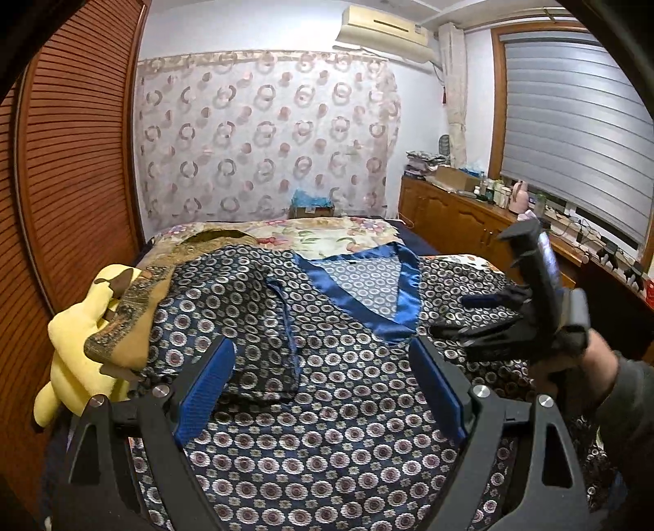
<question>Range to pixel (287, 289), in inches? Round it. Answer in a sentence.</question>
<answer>The camera is separated from pixel (287, 289) by 14 in.</answer>
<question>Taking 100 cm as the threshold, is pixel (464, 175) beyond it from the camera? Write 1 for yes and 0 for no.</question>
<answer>1</answer>
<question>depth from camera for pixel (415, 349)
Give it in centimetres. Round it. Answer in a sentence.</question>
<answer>The camera is separated from pixel (415, 349) by 10 cm.</answer>
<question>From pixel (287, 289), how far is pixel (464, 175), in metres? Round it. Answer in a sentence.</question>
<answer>The direct distance between pixel (287, 289) and pixel (464, 175) works out to 1.84 m.</answer>
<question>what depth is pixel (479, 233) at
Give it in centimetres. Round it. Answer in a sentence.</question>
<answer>The estimated depth of pixel (479, 233) from the camera is 143 cm.</answer>
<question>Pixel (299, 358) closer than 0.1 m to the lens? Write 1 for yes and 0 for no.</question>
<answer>0</answer>
